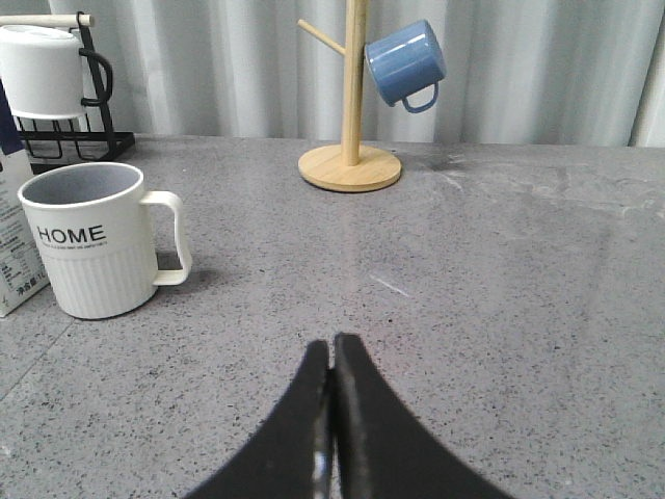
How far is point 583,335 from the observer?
363 mm

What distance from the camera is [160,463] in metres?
0.275

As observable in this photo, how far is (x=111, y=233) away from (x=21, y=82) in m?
0.311

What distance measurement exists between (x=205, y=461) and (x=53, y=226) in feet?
0.601

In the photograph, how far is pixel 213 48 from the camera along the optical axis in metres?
0.736

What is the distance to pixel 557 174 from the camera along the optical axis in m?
0.626

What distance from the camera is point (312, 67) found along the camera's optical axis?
72.2cm

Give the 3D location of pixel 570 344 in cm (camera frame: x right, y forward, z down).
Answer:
(16.6, 35.4, 7.3)

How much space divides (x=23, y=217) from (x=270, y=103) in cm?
42.9

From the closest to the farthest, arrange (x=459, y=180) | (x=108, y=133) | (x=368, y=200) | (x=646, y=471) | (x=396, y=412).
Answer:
1. (x=396, y=412)
2. (x=646, y=471)
3. (x=368, y=200)
4. (x=459, y=180)
5. (x=108, y=133)

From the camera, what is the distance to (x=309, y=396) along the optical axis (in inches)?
3.40

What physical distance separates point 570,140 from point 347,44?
40.4 centimetres

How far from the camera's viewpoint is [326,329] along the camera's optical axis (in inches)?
14.55

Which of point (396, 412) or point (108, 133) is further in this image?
point (108, 133)

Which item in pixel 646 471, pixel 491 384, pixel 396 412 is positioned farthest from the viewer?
pixel 491 384

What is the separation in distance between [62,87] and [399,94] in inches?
14.52

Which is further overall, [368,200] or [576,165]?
[576,165]

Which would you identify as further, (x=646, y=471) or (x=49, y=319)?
(x=49, y=319)

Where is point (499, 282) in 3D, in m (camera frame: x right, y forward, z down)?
(0.139, 0.421, 0.037)

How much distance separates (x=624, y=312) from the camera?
38.5 cm

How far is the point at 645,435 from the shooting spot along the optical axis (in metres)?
0.287

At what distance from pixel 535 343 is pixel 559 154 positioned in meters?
0.411

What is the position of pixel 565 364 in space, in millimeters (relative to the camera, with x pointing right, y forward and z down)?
(155, 338, 83)
